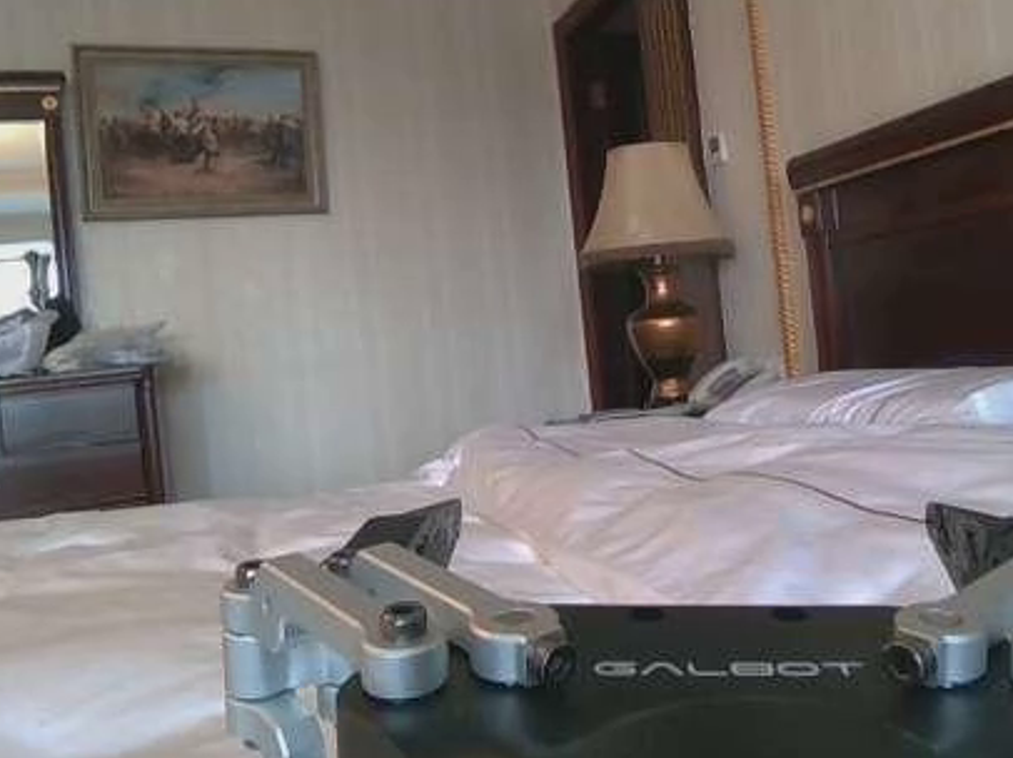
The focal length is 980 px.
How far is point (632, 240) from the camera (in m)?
2.626
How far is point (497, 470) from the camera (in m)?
1.332
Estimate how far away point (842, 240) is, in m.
2.239
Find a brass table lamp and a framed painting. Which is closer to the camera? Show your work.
Brass table lamp: at (654, 215), depth ≈ 263.9 cm
Framed painting: at (195, 133), depth ≈ 350.8 cm
Compare the depths: 263.9 < 350.8
Closer: brass table lamp
